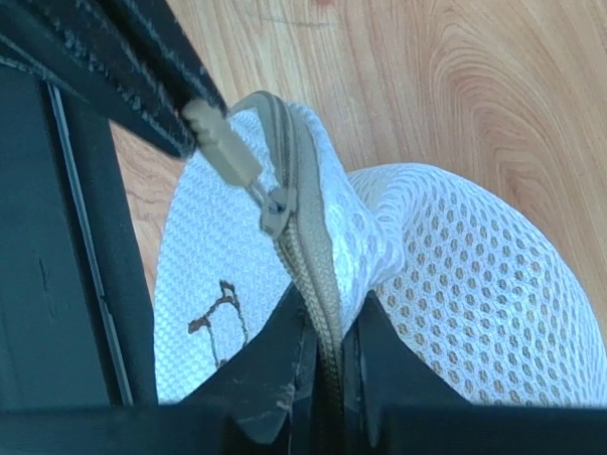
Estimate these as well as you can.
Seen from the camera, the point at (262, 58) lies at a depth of 30.6 centimeters.
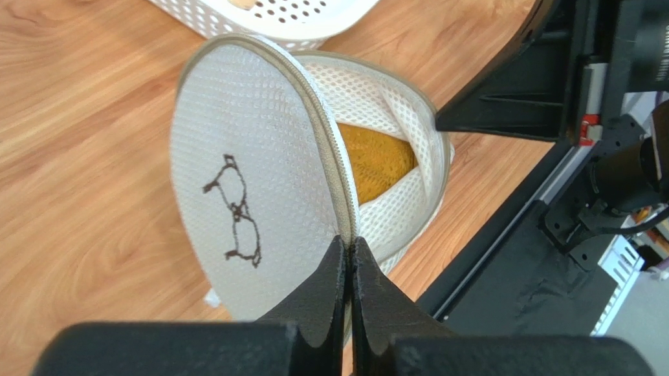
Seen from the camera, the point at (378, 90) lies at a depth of 28.7 centimeters.
